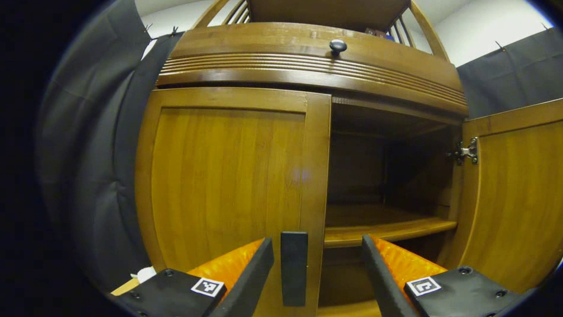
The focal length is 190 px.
what is distance of the spot at (366, 233) to the camera
Roughly is fine. Reply in plain English.
Looking through the camera, the spot at (366, 233) is about 248 mm away.
Say whether the spot at (384, 190) is located less than 880 mm from the camera that shot this.
Yes
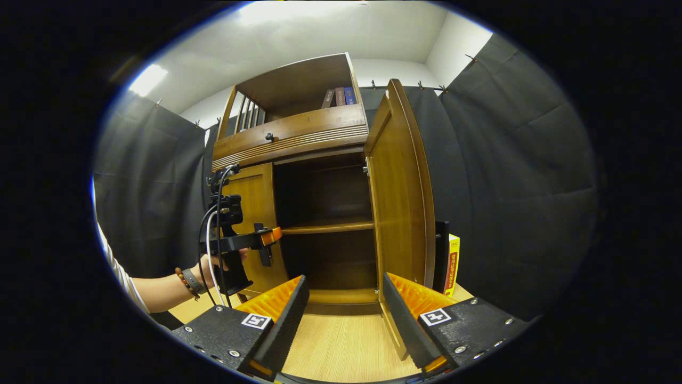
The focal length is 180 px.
what is distance of the spot at (267, 212) to the camera
Roughly is fine. Reply in plain English.
Looking through the camera, the spot at (267, 212) is about 265 mm away.
Say whether the spot at (453, 264) is located less than 400 mm from the camera that shot this.
Yes
